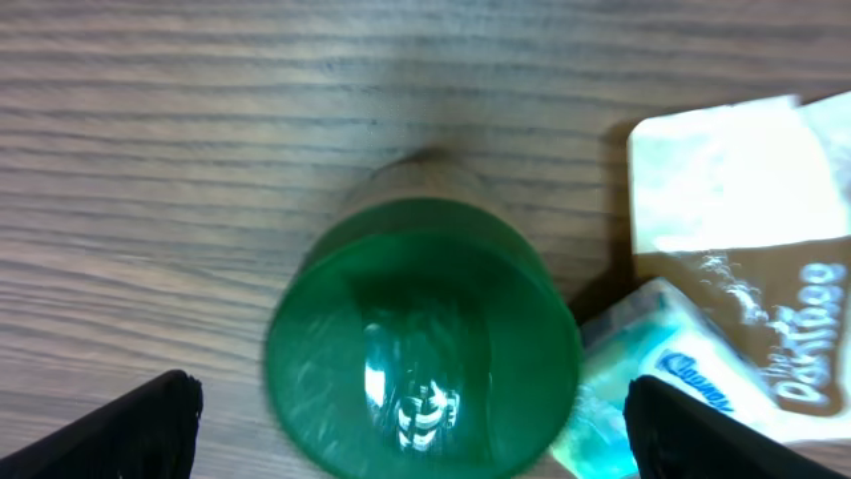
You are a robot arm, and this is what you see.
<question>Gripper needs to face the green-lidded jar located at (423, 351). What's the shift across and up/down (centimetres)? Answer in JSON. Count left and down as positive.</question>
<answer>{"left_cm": -0.1, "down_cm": -1.5}</answer>
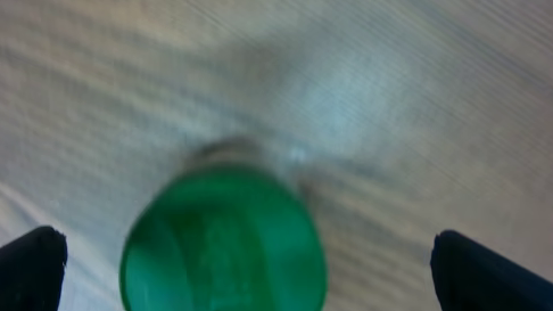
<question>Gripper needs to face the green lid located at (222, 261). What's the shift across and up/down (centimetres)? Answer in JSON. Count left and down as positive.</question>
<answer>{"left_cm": 1.0, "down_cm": 1.7}</answer>
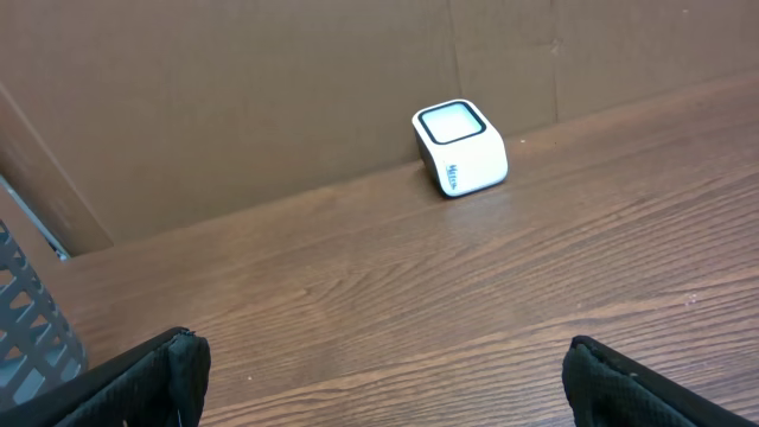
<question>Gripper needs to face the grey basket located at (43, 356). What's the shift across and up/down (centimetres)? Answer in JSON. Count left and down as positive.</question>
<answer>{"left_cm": 24.8, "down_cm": 14.5}</answer>
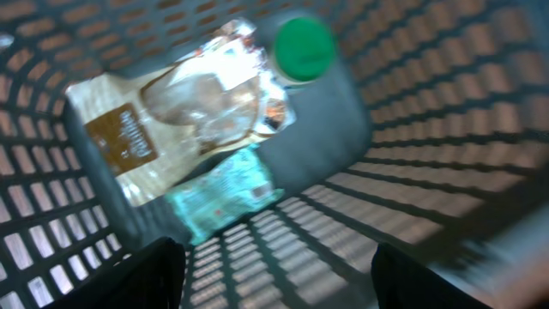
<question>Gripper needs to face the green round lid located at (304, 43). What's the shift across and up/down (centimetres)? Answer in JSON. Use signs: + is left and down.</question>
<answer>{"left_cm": -3.2, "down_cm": -4.8}</answer>
